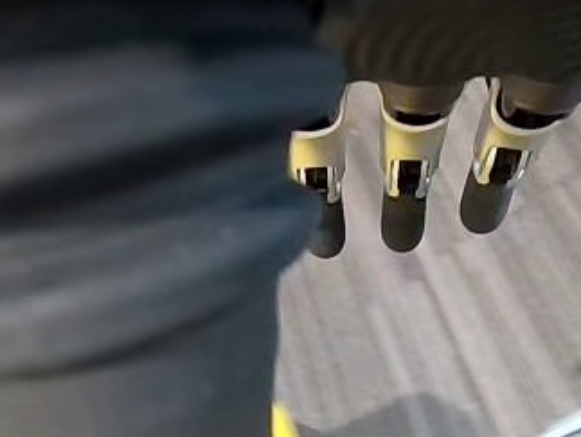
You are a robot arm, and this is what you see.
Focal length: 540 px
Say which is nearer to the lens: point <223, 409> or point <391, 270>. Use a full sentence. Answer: Looking at point <223, 409> and point <391, 270>, what sits nearer the lens is point <223, 409>.
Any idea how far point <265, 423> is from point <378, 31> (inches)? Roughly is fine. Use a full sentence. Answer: The vector from point <265, 423> to point <378, 31> has a length of 2 inches.
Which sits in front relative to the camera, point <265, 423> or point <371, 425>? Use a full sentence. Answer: In this photo, of point <265, 423> and point <371, 425>, the one closer to the camera is point <265, 423>.
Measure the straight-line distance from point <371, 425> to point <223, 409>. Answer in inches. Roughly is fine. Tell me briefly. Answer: The 3D distance between point <371, 425> and point <223, 409> comes to 26 inches.
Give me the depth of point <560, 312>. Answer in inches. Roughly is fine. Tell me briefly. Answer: Point <560, 312> sits 23 inches from the camera.
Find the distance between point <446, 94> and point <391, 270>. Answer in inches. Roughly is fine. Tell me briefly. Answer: The estimated distance from point <391, 270> to point <446, 94> is 27 inches.
